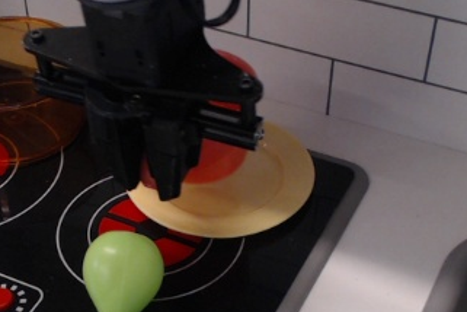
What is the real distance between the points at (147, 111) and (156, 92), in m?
0.02
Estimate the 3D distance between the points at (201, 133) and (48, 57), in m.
0.07
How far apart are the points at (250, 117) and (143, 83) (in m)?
0.04
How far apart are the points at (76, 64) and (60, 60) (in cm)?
0.7
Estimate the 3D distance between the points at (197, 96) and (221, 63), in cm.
1.9
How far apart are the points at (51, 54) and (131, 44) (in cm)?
4.5
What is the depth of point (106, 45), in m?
0.33
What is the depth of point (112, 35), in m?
0.32
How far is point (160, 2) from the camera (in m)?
0.30
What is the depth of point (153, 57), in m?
0.32
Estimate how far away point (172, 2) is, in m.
0.32
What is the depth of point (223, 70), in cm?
33.9
